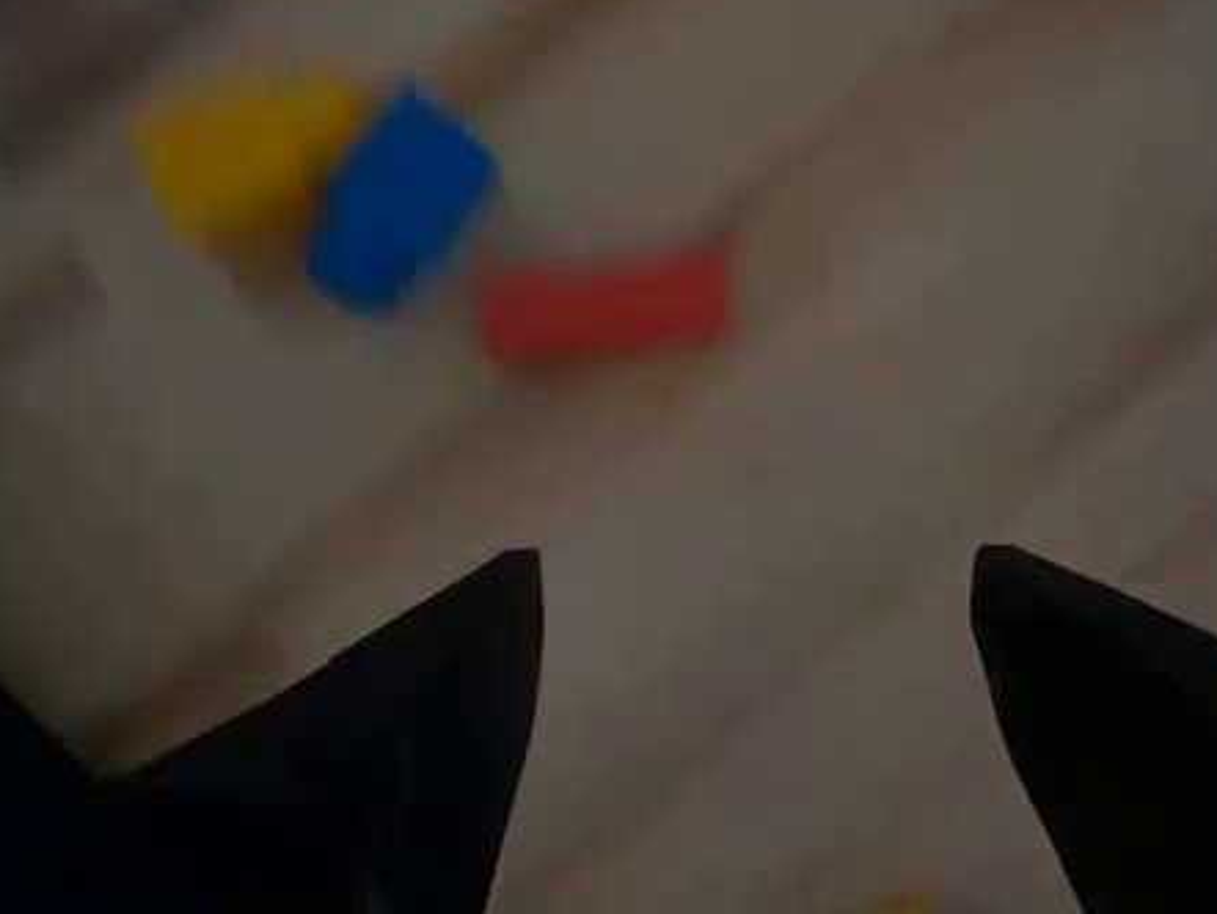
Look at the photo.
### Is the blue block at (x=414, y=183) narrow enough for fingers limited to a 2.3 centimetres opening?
No

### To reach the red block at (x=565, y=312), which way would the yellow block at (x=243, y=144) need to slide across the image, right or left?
right

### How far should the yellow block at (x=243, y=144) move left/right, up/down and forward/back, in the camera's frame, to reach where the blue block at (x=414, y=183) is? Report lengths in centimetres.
right: 4.5, down: 0.9 and forward: 0.5

